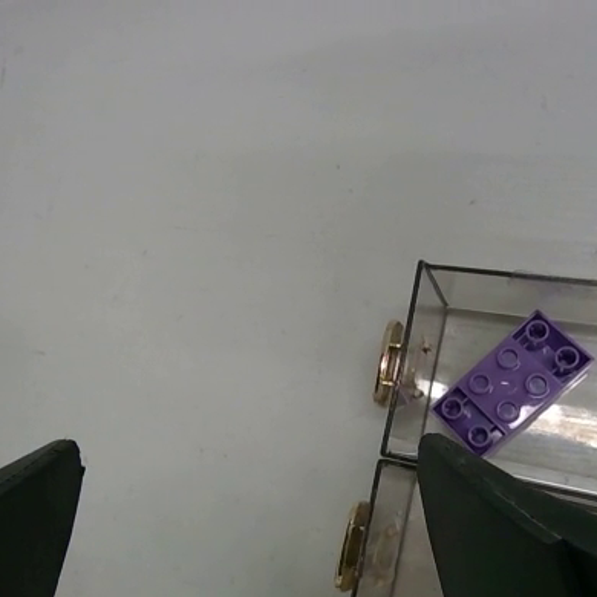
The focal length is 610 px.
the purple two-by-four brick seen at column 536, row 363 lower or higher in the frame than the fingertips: higher
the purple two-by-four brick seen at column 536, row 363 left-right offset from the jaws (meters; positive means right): +0.119
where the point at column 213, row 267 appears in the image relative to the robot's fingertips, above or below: above
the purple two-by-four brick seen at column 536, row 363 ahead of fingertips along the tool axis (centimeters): 8.5
